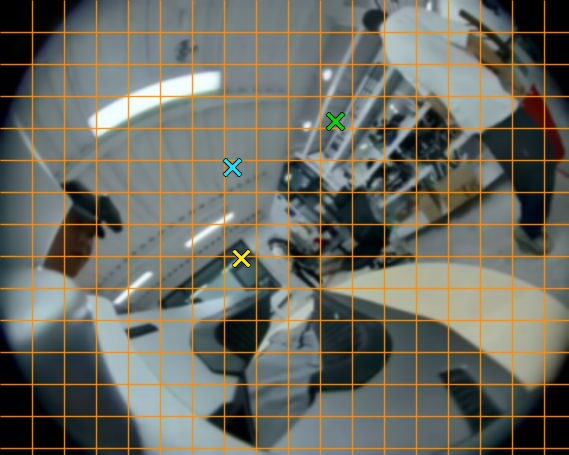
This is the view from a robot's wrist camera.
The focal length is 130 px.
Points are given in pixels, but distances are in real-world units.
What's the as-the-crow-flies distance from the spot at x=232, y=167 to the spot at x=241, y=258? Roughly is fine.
3.1 metres

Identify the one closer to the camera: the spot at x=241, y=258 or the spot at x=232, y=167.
the spot at x=232, y=167

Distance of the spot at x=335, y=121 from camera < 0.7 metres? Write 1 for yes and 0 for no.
0

